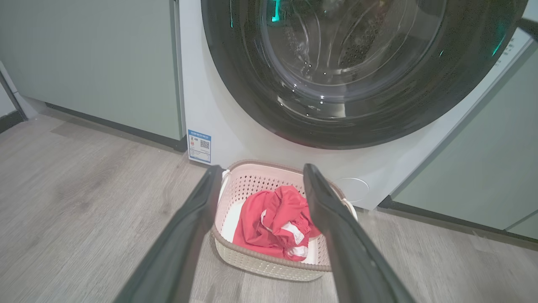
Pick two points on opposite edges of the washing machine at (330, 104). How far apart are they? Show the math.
Physical size ≈ 65.1 cm
Edges: (183, 104), (476, 104)
Size in pixels = 476 - 183 = 293 px
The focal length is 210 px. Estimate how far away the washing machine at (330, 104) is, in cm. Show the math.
Depth = focal length × physical size / size in pixels = 210 × 65.1 / 293 = 46.7 cm
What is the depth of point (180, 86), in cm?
50.5
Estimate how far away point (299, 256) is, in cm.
46.9
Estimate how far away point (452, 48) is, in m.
0.32
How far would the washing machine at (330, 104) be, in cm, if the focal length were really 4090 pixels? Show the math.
Depth = focal length × physical size / size in pixels = 4090 × 65.1 / 293 = 908.7 cm
